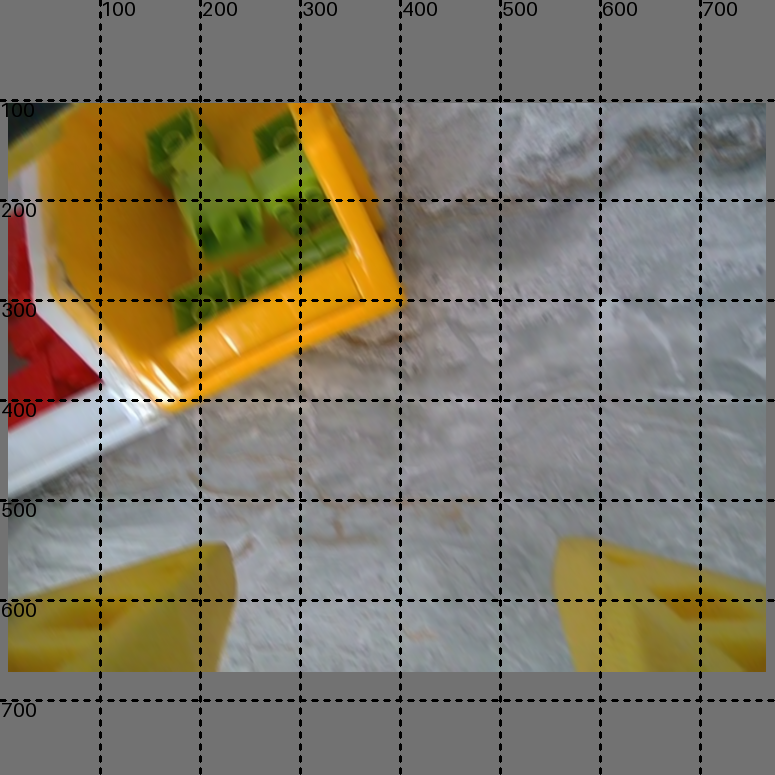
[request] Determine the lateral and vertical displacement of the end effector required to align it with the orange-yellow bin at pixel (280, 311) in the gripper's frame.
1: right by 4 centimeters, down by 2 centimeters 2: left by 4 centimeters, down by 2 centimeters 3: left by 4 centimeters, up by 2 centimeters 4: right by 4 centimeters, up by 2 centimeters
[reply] 3: left by 4 centimeters, up by 2 centimeters
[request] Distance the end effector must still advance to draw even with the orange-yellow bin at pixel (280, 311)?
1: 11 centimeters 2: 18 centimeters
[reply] 1: 11 centimeters
